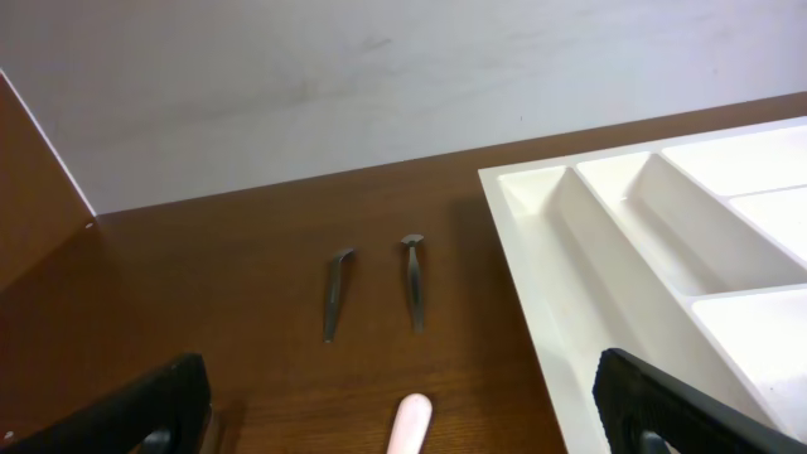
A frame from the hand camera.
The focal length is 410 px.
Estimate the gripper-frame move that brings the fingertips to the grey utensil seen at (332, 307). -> 6.5cm left, 15.4cm down and 22.9cm forward
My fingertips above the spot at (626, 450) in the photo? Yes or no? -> yes
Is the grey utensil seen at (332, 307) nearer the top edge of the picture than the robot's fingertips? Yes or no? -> yes
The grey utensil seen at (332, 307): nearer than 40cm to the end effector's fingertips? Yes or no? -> yes
